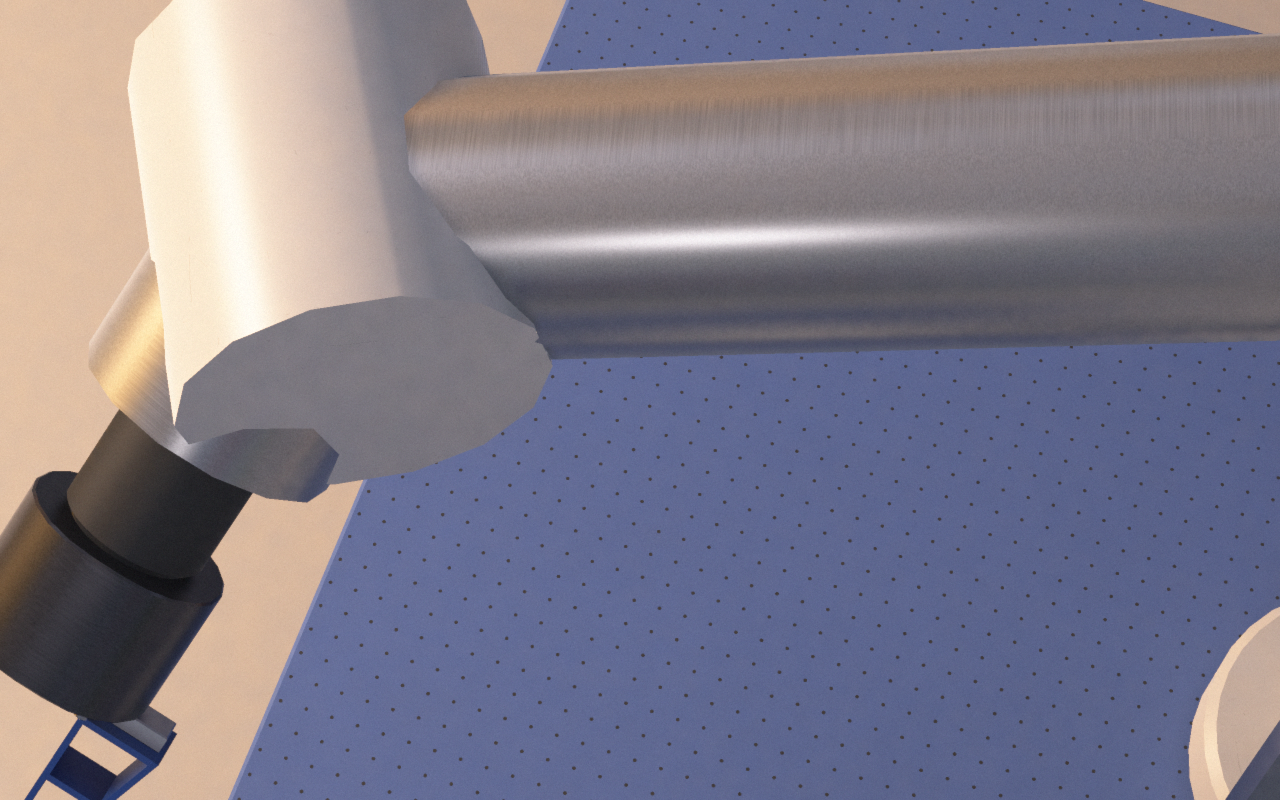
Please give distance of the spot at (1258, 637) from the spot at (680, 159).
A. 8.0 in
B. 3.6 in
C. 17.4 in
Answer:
C.
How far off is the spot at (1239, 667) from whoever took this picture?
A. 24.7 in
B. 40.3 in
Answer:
B.
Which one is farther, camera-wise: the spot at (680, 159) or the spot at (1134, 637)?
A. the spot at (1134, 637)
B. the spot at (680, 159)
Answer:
A.
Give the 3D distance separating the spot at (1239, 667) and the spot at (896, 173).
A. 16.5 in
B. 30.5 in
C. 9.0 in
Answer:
A.
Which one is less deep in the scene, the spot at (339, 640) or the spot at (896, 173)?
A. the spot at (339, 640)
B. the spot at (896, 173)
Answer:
B.
